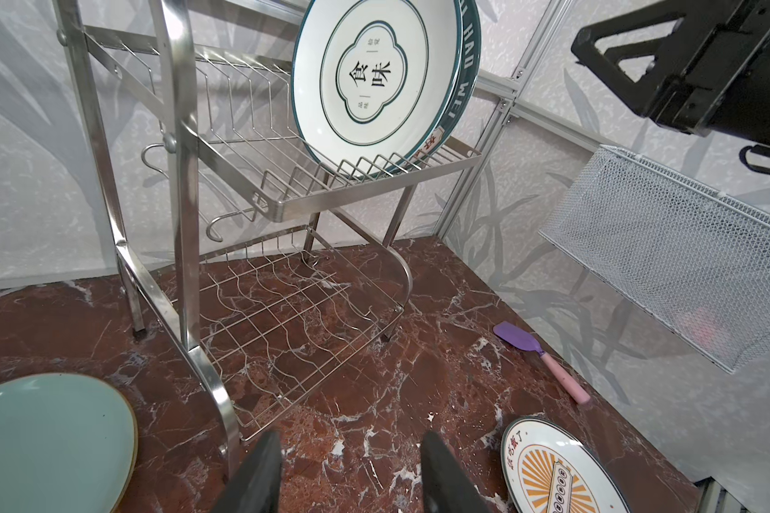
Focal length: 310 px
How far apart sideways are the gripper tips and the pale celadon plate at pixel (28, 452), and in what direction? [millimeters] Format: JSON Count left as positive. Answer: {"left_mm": 319}
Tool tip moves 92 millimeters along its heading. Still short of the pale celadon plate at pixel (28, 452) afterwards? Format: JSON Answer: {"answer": true}
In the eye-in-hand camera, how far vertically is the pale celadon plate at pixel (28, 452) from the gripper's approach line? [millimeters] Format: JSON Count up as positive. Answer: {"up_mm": -195}
